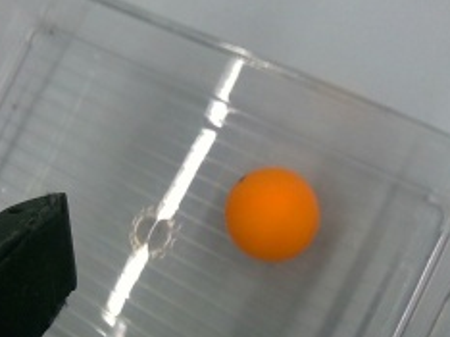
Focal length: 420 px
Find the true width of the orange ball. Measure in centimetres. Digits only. 3.9
